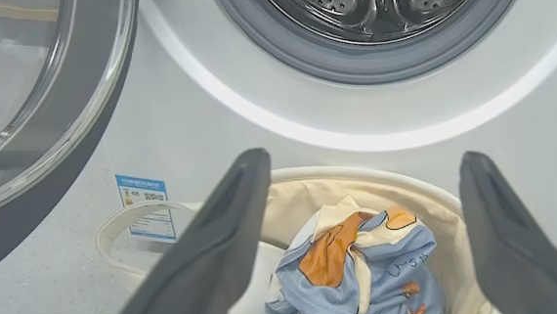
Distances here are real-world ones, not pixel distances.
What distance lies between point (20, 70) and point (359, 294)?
12.79 inches

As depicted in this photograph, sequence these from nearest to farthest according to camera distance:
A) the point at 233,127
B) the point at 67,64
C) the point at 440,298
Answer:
the point at 67,64, the point at 440,298, the point at 233,127

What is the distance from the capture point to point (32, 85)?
41.2 centimetres

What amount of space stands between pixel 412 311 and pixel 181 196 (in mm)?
355

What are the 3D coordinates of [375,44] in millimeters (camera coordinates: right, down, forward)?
(105, -123, 513)

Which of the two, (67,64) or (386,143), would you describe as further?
(386,143)

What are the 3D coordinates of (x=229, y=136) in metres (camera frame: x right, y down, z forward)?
(-0.057, -0.025, 0.608)

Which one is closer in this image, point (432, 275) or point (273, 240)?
point (432, 275)

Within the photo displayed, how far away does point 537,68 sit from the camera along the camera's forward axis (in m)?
0.46

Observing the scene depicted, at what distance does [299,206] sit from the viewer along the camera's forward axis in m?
0.60

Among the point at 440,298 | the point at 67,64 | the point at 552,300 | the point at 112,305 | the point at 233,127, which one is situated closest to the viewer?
the point at 552,300

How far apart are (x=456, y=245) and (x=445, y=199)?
0.05 metres

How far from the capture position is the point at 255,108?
58.8 centimetres

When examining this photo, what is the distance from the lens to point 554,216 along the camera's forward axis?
56.1cm

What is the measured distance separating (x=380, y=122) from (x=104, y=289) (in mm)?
462

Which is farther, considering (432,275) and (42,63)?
(432,275)

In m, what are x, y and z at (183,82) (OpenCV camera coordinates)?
(-0.106, -0.085, 0.577)

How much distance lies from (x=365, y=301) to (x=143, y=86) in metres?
0.35

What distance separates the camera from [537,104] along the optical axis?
0.47 meters

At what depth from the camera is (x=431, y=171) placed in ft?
1.85

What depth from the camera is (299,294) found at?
0.45 m

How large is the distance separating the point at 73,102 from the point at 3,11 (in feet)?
0.25

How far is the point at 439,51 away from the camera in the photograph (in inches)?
19.08
